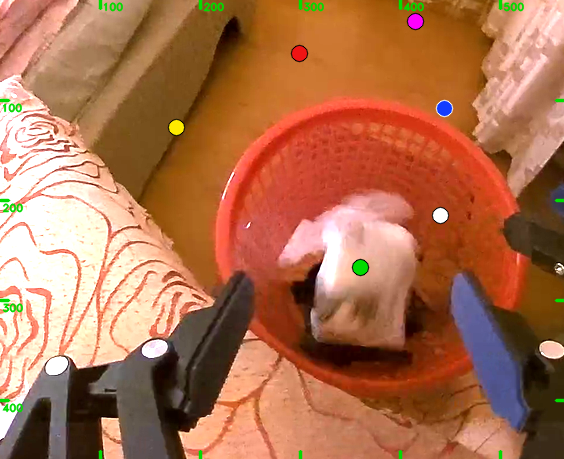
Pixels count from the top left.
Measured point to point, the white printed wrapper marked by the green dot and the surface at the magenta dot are 1268 mm apart.
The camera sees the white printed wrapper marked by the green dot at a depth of 220 mm.
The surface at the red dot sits 1031 mm from the camera.
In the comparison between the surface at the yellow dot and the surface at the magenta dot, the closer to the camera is the surface at the yellow dot.
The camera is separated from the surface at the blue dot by 936 mm.
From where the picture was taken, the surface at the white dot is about 273 mm away.
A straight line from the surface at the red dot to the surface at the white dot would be 931 mm long.
